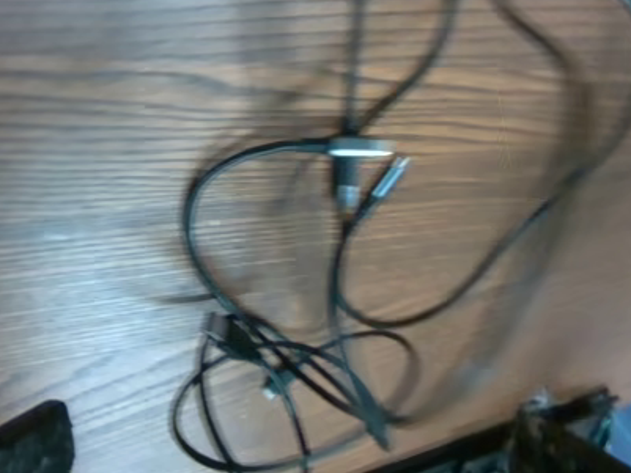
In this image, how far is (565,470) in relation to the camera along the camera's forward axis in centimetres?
7.6

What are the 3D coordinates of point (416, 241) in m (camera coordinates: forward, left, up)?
(0.352, -0.068, -0.003)

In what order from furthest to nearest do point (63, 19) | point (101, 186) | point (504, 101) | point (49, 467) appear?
1. point (504, 101)
2. point (101, 186)
3. point (63, 19)
4. point (49, 467)

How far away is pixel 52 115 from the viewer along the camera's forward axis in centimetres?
21.5

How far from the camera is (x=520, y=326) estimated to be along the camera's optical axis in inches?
18.39

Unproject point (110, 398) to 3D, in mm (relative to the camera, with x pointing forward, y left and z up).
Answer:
(302, 124, -98)

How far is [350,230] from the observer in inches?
12.62

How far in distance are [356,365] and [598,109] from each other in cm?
25.4

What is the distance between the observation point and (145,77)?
22.4 centimetres

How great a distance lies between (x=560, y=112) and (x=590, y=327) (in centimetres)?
27.5

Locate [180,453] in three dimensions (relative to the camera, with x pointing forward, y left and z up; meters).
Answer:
(0.352, 0.096, -0.153)

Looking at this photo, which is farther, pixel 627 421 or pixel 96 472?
pixel 627 421

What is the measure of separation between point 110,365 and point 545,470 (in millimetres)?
263

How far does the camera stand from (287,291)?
323mm

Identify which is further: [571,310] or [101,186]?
[571,310]

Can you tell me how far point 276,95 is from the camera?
25.6 cm

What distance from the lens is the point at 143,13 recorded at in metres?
0.212

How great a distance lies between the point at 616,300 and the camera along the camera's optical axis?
523 millimetres

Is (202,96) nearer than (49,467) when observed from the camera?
No

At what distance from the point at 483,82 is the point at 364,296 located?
0.512ft

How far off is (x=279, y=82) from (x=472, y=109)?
0.429 ft

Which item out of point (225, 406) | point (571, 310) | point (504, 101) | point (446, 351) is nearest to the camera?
point (504, 101)

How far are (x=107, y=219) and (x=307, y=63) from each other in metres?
0.125
